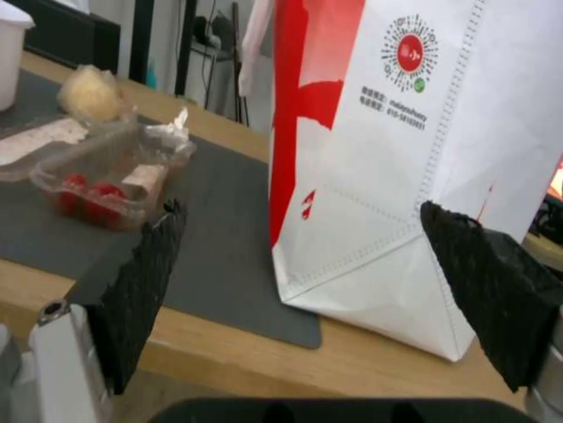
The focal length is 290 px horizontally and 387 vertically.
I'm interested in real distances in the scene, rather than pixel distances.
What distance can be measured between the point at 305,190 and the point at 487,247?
182 millimetres

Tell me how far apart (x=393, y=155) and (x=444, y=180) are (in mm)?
48

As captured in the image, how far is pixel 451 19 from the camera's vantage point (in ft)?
0.736

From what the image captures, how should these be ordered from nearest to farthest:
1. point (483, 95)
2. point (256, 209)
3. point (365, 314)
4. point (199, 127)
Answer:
point (483, 95)
point (365, 314)
point (256, 209)
point (199, 127)

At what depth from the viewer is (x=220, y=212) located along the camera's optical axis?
380mm

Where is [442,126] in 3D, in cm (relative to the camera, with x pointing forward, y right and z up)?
(23.8, 13.6, 5.5)

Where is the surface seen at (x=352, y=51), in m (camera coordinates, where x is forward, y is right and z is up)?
(0.233, 0.058, 0.100)

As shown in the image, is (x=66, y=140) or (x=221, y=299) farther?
(x=66, y=140)

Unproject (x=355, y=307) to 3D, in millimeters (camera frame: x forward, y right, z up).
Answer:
(288, 75, -72)

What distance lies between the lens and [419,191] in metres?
0.250

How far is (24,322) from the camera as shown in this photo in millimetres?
196

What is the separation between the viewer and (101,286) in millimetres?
77

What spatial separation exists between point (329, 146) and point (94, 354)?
0.211 m

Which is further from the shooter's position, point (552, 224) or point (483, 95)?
point (552, 224)

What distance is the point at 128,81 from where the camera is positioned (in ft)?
2.431

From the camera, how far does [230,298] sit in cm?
27.1

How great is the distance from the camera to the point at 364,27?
22.8 cm

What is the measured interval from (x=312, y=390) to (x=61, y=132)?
0.369 metres

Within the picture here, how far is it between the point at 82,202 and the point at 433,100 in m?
0.323

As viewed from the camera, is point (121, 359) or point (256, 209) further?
point (256, 209)

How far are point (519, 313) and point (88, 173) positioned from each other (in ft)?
1.192

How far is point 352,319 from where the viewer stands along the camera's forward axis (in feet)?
0.966

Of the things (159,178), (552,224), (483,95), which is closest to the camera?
(483,95)
